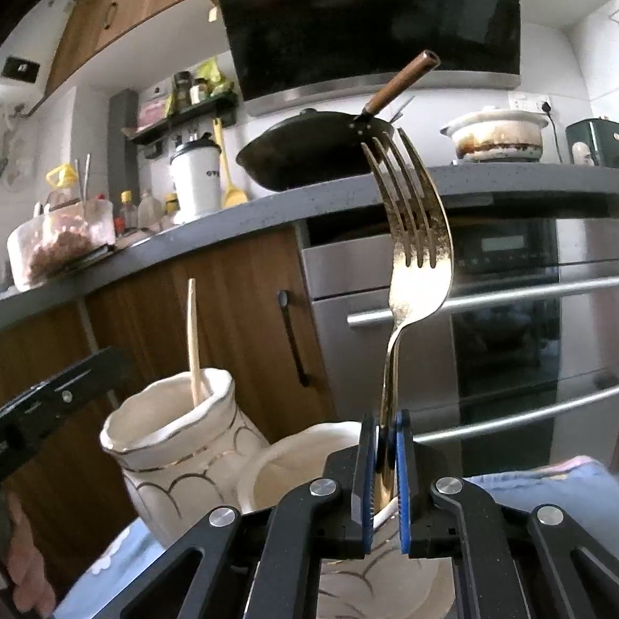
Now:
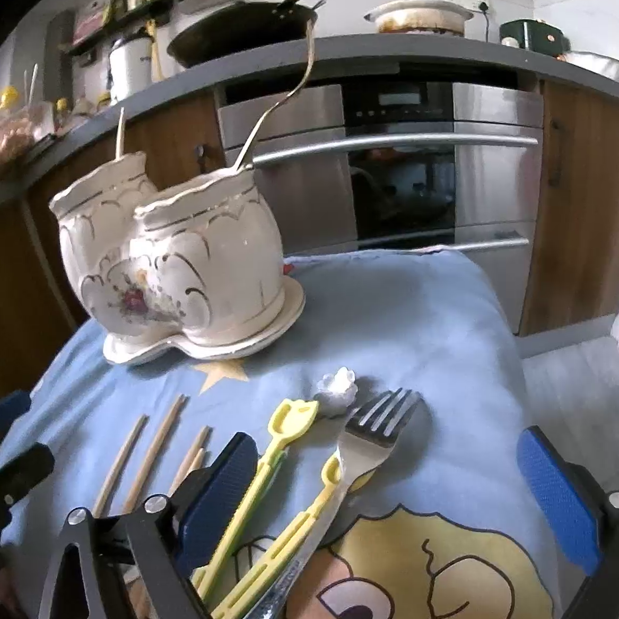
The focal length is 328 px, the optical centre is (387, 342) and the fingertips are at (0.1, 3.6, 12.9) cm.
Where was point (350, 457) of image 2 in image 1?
out of view
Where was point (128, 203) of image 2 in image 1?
[223, 479]
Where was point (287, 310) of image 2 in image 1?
[435, 605]
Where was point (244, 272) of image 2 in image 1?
[405, 595]
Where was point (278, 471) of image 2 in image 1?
out of view
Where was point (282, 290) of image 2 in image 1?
[431, 585]
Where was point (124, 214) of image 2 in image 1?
[221, 491]
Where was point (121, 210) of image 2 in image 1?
[215, 487]
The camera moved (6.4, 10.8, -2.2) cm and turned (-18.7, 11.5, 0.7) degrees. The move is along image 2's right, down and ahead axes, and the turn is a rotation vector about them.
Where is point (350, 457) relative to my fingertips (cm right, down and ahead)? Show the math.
Match in image 1: out of view, so can't triangulate
Depth by eye ≈ 13.7 cm
Right of the camera ≈ -1.6 cm
Down from the camera ≈ 5.0 cm
Offset = (right, down, depth) - fingertips = (-1.6, 5.0, 13.7) - (0.1, 3.6, 12.9) = (-1.7, 1.4, 0.8) cm
Would closing now pinch that exact spot? maybe
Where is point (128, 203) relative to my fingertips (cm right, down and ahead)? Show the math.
Match in image 1: (223, 479)
Lens distortion: too large to triangulate
Depth by eye ≈ 14.3 cm
Right of the camera ≈ -16.3 cm
Down from the camera ≈ -8.7 cm
Offset = (right, down, depth) - fingertips = (-16.3, -8.7, 14.3) - (0.1, 3.6, 12.9) = (-16.4, -12.3, 1.4) cm
Would closing now pinch that exact spot? no
